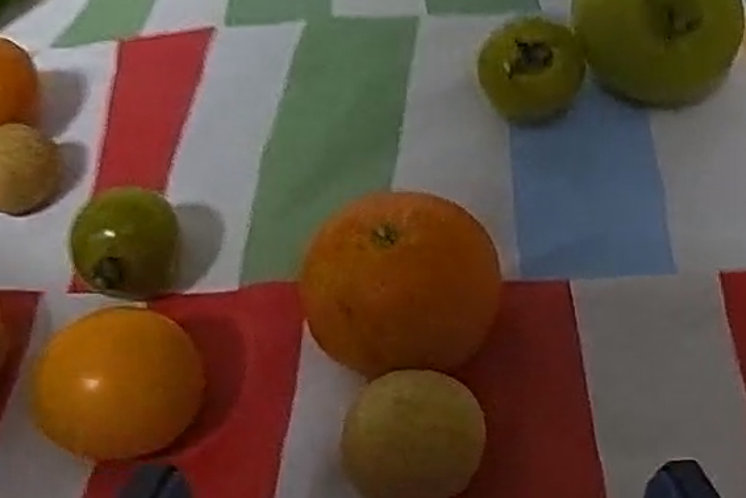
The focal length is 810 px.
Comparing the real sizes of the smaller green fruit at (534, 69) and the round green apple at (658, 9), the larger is the round green apple.
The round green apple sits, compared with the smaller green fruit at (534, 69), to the right in the photo.
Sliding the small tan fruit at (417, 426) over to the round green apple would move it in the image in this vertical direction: up.
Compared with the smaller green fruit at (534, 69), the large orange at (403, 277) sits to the left in the photo.
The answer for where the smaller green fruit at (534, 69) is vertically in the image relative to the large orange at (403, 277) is up.
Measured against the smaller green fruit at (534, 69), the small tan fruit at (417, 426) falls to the left in the image.
